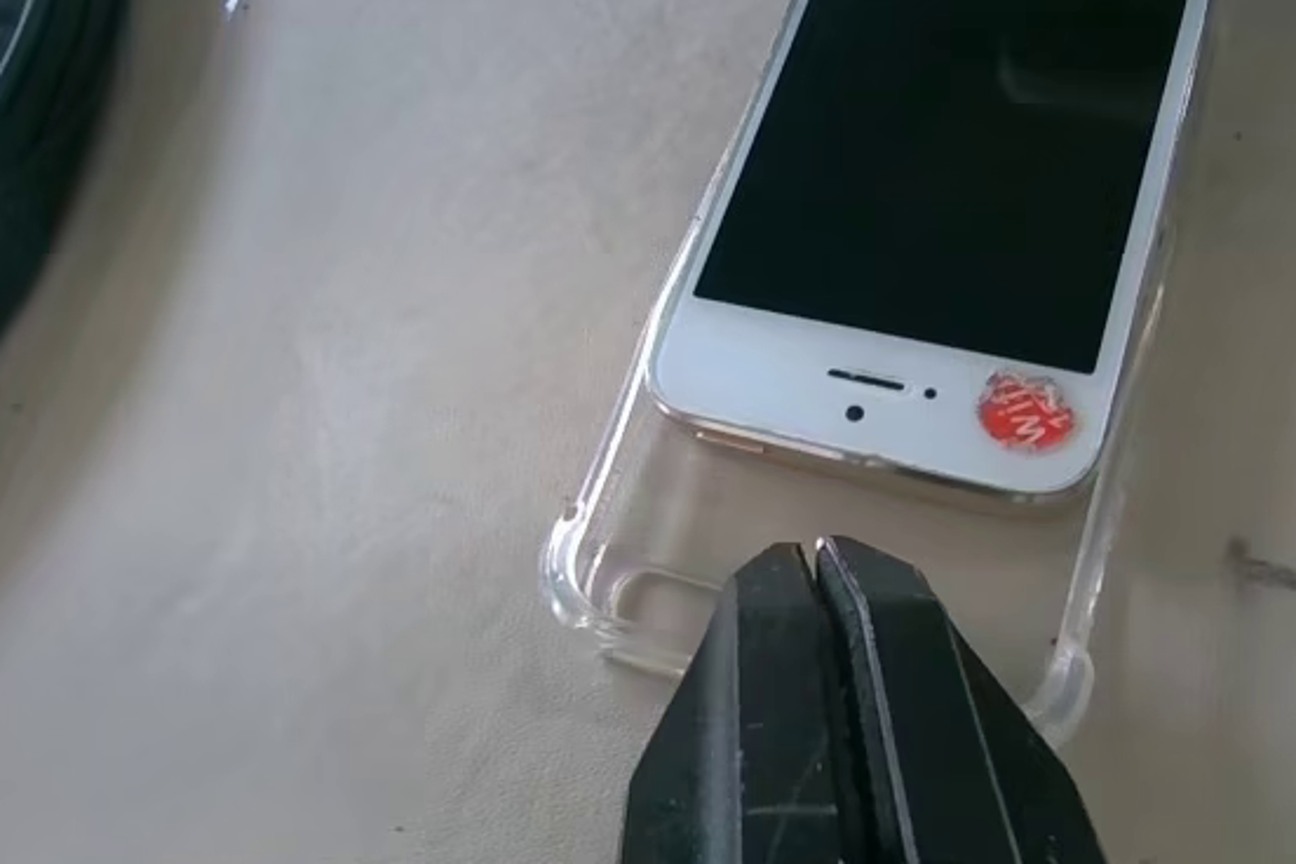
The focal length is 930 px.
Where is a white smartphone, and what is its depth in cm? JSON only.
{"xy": [909, 292], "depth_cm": 11.9}
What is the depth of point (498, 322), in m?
0.135
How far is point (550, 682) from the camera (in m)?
0.110
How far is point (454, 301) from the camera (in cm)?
13.9
